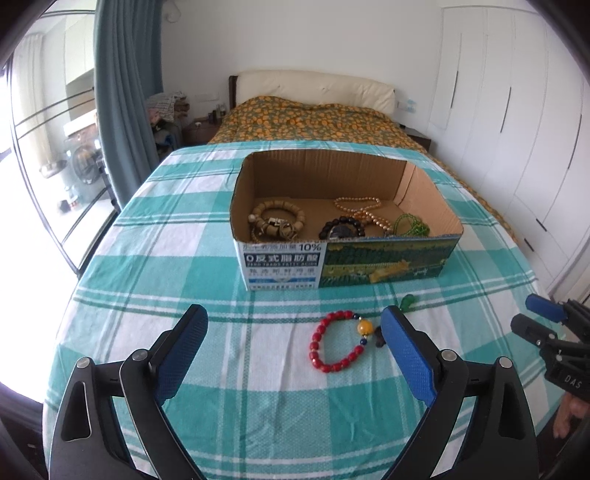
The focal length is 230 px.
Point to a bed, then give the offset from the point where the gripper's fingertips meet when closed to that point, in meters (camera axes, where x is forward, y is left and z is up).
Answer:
(313,118), offset (1.684, -0.188, 1.160)

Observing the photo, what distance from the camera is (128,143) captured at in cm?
122.8

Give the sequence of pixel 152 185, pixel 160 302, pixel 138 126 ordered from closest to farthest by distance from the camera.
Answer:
pixel 160 302, pixel 152 185, pixel 138 126

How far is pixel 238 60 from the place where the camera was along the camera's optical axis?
1.705 meters

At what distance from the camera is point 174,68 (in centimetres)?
165.0

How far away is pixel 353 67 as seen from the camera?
5.965ft

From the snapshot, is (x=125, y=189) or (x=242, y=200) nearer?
(x=242, y=200)

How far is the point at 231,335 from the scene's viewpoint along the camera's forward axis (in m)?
0.225

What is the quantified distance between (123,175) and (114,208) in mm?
410

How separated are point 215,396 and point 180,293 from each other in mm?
137

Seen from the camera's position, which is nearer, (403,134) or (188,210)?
(188,210)

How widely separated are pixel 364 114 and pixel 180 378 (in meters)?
2.418

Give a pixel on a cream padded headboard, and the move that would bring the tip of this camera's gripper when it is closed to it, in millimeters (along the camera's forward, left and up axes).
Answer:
(313, 87), offset (1716, -206, 1577)

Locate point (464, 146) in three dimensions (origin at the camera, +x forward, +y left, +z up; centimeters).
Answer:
(175.1, -182.3, 105.1)

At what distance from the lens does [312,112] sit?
1846 millimetres

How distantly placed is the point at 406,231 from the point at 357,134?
168.5cm

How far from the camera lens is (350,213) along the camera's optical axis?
38.4 centimetres

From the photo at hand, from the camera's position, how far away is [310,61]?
177.3 centimetres

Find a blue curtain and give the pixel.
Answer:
(125, 74)

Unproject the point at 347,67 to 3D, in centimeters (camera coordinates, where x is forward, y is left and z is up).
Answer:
(181.7, -57.1, 187.2)
